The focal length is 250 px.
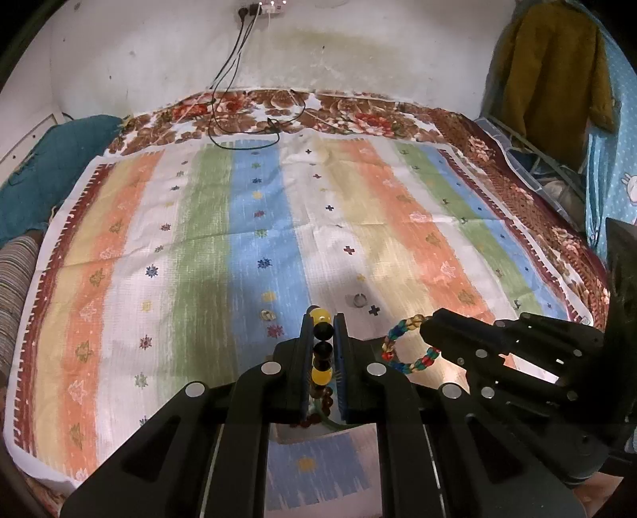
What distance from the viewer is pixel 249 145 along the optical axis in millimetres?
603

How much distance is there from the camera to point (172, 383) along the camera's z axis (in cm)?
22.9

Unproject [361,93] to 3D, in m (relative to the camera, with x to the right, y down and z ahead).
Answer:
(0.165, -0.715, 0.847)

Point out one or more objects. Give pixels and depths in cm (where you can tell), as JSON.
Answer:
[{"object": "bed", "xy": [198, 247], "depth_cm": 37.1}, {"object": "colourful bracelet", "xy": [405, 351]}]

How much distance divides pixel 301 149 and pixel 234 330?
508 mm

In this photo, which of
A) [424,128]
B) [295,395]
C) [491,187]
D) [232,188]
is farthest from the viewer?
[424,128]

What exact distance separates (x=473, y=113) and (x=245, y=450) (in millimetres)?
1533

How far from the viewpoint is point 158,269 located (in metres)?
0.327

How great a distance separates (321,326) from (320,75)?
39.75 inches

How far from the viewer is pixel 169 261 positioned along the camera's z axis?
34.0 cm

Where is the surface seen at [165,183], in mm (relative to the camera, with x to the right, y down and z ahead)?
(-365, -183, 460)

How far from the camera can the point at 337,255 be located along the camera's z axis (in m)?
0.398

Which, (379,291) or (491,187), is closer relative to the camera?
(379,291)

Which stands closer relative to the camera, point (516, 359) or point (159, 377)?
point (159, 377)

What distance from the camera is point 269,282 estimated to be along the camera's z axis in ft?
1.163

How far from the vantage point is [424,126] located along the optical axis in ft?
2.719

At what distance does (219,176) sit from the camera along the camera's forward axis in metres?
0.497

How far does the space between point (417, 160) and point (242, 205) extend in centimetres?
56.2
